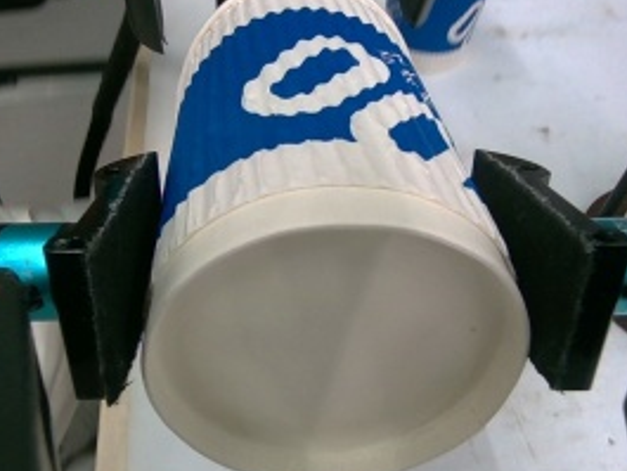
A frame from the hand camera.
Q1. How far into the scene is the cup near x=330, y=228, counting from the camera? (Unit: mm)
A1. Approximately 63 mm.

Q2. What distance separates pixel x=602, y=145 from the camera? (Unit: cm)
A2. Approximately 33.1 cm.

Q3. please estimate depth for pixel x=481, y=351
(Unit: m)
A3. Looks like 0.083 m.

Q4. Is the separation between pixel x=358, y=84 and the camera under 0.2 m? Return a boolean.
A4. true

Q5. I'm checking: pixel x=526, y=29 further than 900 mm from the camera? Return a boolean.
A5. false

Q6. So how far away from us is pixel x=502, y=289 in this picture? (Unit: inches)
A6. 2.9 in.

